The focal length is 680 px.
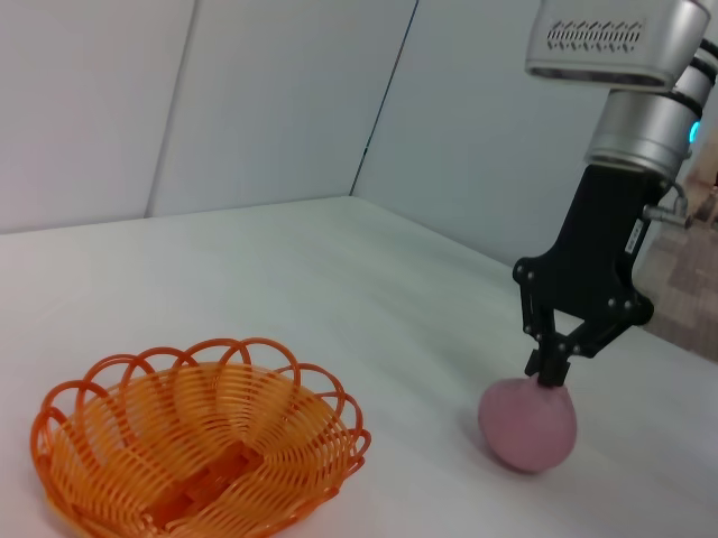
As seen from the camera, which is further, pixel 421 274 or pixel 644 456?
pixel 421 274

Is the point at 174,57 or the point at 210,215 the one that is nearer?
the point at 174,57

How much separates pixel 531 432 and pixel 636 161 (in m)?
0.165

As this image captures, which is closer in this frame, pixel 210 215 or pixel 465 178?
pixel 210 215

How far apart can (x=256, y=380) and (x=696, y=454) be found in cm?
36.2

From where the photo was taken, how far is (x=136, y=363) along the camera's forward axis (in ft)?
1.154

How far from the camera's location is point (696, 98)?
36.3cm

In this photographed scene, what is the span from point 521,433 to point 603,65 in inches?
8.33

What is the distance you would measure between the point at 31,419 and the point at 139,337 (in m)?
0.102

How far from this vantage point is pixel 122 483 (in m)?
0.309

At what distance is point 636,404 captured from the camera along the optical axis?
1.938 feet

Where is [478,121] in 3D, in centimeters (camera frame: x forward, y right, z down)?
(85.9, 15.9, -18.9)

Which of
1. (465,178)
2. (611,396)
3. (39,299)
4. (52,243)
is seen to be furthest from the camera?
(465,178)

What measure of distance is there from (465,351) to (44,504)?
363 millimetres

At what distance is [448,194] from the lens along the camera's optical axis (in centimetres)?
89.4

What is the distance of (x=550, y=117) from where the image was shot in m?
0.822

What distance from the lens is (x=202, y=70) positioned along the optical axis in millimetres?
581

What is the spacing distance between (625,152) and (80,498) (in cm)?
31.4

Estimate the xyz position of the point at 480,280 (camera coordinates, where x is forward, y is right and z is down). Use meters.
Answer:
(0.771, 0.146, 0.010)

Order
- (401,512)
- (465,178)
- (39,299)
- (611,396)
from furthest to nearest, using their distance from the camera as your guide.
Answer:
(465,178), (611,396), (39,299), (401,512)

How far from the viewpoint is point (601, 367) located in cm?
64.4

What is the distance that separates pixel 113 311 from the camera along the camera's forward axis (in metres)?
0.442

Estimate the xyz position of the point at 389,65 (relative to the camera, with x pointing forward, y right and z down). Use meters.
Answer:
(0.863, 0.048, -0.260)
